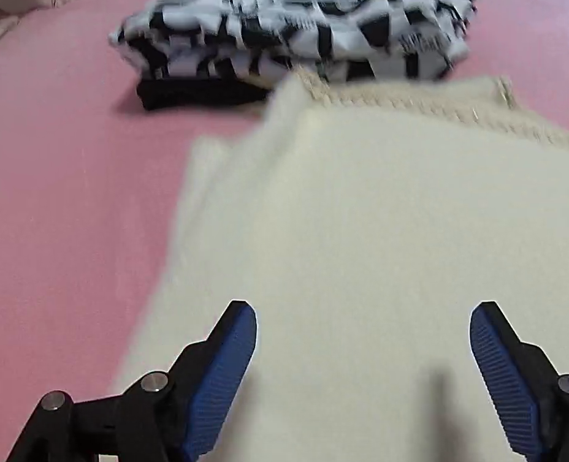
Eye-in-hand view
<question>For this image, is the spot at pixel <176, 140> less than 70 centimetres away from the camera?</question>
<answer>yes</answer>
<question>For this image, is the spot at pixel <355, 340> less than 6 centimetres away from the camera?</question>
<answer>no</answer>
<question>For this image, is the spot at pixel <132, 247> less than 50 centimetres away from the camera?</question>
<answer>yes</answer>
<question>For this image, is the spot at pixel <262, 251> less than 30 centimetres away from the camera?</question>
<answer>yes</answer>
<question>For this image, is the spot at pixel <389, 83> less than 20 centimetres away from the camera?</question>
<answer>no</answer>
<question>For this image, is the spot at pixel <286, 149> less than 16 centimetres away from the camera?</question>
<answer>no</answer>
